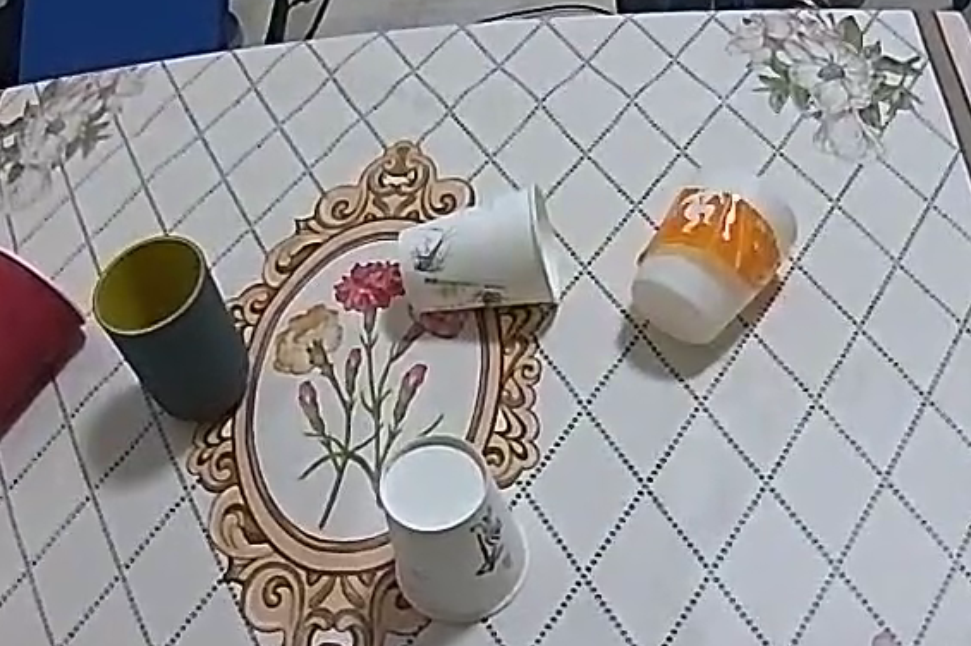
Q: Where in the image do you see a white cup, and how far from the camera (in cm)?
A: 485,253, 63 cm
